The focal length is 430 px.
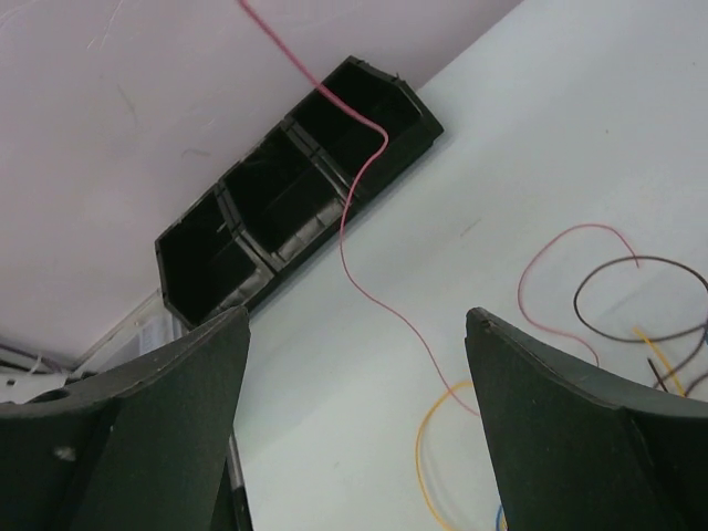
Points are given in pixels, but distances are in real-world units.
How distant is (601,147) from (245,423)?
426 millimetres

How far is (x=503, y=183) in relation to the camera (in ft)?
1.36

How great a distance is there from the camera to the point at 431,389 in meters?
0.35

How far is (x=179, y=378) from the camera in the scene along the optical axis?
0.09 m

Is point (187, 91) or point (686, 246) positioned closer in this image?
point (686, 246)

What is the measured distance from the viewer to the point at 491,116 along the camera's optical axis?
18.59 inches

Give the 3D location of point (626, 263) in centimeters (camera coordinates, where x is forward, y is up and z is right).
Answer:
(31.5, 0.4, 19.6)

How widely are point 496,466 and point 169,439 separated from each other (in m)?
0.08

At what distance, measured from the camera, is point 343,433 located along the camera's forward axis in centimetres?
37.1

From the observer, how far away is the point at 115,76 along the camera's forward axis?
0.48 m

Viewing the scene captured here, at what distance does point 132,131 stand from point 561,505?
58.4cm

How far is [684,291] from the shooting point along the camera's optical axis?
0.937 feet

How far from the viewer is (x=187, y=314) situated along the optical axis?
49.7 cm

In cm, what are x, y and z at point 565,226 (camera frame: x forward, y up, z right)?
(35.7, 3.5, 17.2)

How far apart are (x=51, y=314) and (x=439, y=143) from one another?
596 millimetres

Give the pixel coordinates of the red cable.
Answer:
(367, 294)

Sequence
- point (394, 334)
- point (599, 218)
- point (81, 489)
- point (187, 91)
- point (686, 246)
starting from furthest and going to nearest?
point (187, 91)
point (394, 334)
point (599, 218)
point (686, 246)
point (81, 489)

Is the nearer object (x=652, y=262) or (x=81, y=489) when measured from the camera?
(x=81, y=489)
